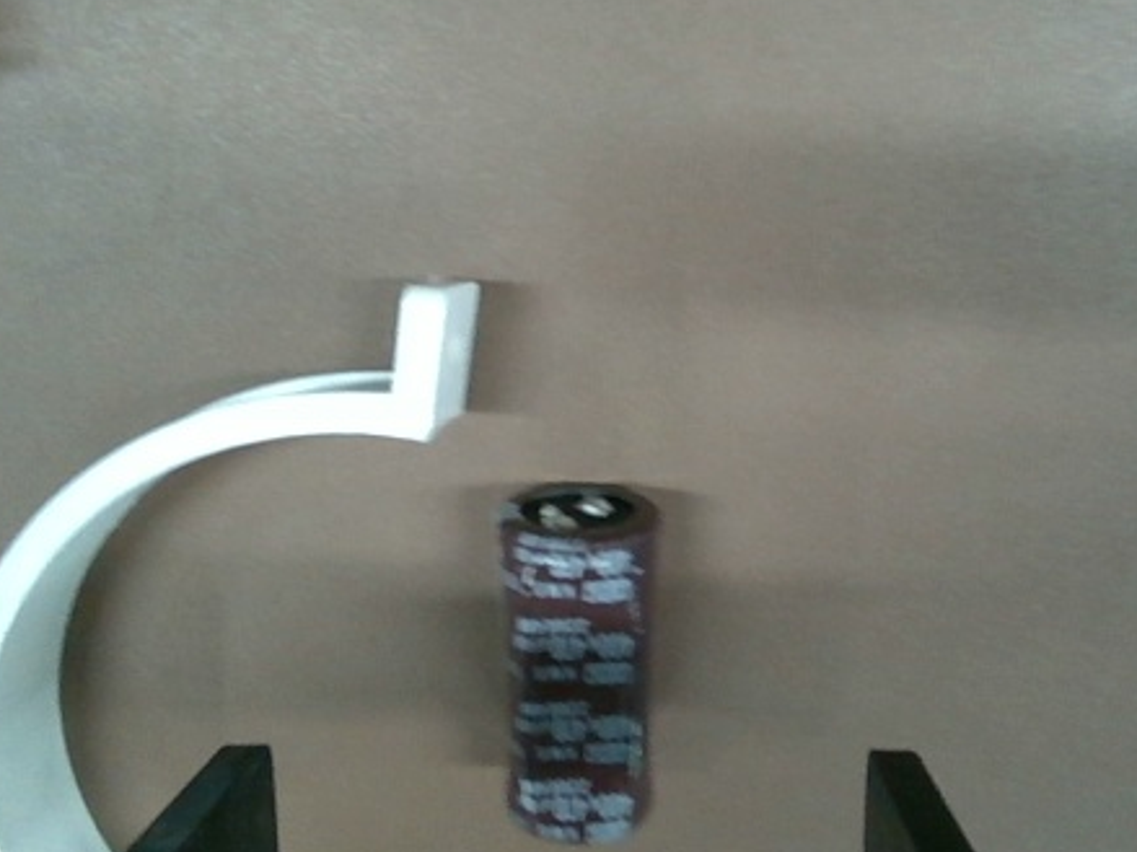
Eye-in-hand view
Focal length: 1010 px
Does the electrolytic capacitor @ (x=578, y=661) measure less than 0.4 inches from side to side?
No.
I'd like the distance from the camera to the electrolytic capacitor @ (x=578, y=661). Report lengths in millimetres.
Looks like 177 millimetres.
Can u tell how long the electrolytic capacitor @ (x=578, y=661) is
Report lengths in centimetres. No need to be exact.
Around 7 centimetres, longest side.
